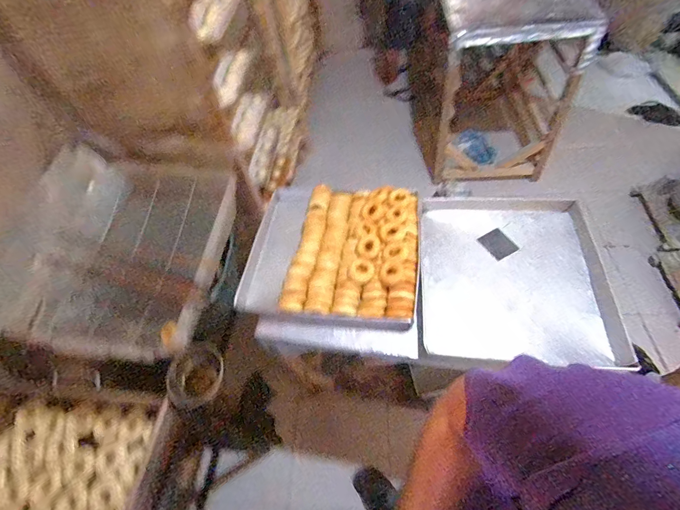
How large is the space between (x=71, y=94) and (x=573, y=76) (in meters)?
2.103

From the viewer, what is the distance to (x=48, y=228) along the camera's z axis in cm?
110.9

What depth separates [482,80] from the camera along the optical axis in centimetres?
222.8

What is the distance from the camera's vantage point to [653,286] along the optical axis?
1716mm

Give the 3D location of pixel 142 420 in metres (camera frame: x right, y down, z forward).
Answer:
(-0.484, 0.406, 0.847)

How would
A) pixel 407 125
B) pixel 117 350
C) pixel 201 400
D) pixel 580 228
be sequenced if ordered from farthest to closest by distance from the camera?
pixel 407 125
pixel 201 400
pixel 580 228
pixel 117 350

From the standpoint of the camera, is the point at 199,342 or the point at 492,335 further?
the point at 199,342

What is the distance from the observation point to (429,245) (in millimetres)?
1060

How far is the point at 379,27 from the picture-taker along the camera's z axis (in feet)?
7.763

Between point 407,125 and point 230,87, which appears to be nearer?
point 230,87

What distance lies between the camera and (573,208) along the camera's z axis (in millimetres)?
1065

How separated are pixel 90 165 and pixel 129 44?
0.441 metres

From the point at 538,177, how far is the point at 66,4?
2.409 metres

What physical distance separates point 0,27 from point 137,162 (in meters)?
0.472

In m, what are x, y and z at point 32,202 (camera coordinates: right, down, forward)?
(-0.971, -0.167, 1.092)

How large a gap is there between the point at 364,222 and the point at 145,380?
73.3cm

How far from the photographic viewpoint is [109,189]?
4.011ft

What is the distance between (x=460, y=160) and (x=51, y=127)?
78.31 inches

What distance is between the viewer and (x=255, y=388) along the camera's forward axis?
1491mm

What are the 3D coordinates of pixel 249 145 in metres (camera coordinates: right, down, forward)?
(-0.387, -0.468, 1.474)

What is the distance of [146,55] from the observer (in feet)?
3.558

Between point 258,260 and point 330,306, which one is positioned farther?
point 258,260

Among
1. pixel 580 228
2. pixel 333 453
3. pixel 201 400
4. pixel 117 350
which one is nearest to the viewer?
pixel 117 350
